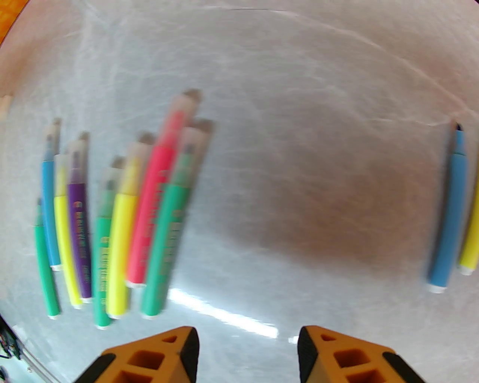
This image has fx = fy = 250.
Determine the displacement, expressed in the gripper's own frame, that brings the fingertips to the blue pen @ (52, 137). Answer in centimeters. It's 18.1 centimeters to the left, 6.1 centimeters up and 12.9 centimeters forward.
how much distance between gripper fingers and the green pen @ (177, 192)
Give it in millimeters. I estimate 96 millimeters.
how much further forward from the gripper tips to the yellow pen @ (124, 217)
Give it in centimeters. About 7.7 centimeters, forward only.
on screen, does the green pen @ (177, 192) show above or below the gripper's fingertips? In the photo, the green pen @ (177, 192) is above the gripper's fingertips.
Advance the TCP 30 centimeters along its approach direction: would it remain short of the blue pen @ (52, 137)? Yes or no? no
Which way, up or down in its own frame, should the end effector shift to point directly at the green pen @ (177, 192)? It's up.
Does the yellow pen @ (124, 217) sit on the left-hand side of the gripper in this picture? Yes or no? yes
